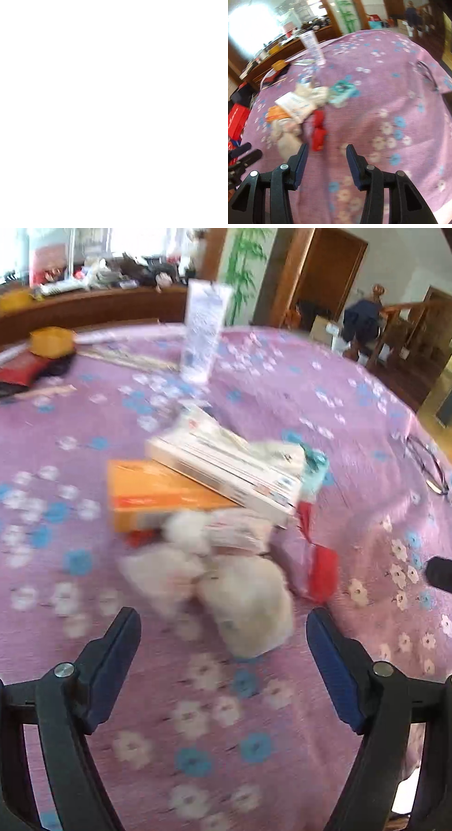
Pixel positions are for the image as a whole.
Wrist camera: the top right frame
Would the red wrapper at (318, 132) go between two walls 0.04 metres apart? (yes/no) Yes
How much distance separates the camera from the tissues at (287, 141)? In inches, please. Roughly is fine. It's roughly 8 inches from the lens.
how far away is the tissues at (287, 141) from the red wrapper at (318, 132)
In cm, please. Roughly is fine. About 7 centimetres.
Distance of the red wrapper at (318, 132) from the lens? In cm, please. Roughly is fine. Approximately 21 centimetres.
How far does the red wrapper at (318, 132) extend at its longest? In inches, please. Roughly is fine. My estimate is 3 inches.
